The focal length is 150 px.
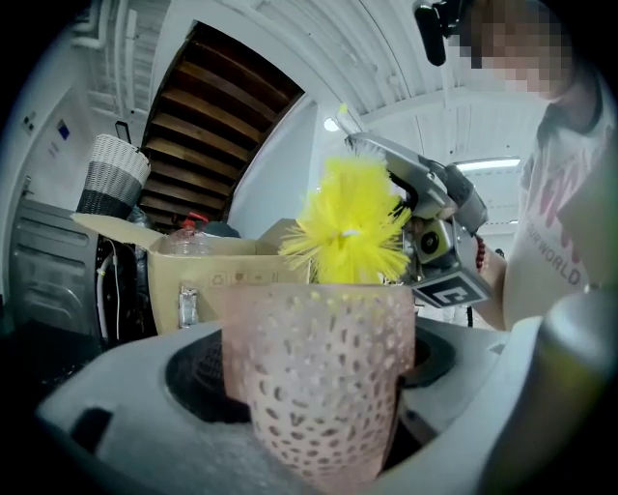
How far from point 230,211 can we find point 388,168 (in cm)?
250.8

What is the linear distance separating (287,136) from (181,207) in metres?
1.718

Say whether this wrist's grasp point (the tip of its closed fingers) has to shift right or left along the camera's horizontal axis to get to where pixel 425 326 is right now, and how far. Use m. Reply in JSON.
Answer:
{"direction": "right", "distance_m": 0.058}

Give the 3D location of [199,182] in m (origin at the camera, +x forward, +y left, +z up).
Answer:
(1.473, 1.416, 0.783)

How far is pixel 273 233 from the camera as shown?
954 millimetres

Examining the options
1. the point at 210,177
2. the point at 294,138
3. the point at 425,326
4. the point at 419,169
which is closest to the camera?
the point at 425,326

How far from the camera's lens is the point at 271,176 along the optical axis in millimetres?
1382

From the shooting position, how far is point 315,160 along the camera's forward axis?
104.4cm

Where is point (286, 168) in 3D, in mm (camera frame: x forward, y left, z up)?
(1225, 238, 691)

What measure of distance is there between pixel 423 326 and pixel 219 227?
1392 millimetres

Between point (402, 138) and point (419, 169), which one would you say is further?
point (402, 138)

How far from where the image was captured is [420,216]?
5.11 inches

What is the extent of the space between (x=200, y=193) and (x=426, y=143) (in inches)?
129.14

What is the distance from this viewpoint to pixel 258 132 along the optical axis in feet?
4.481

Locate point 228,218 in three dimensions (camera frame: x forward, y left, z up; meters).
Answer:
(2.137, 1.354, 0.414)

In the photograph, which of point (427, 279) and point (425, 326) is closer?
point (425, 326)

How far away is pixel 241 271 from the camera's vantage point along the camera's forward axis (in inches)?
15.59

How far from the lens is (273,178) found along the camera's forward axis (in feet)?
4.402

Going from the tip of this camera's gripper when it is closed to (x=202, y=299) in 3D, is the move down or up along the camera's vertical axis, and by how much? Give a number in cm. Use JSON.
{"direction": "down", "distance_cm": 9.4}

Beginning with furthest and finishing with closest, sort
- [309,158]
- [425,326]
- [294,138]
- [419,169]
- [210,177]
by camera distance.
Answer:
[210,177], [294,138], [309,158], [419,169], [425,326]

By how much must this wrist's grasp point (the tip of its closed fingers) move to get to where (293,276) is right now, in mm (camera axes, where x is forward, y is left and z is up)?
(425, 81, -64)

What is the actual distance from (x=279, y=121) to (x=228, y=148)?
64.7 centimetres

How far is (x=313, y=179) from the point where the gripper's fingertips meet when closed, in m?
1.060

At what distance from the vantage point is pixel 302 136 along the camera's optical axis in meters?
1.167

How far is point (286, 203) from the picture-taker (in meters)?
1.117

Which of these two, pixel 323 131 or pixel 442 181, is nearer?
pixel 442 181

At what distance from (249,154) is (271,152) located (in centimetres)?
27.5
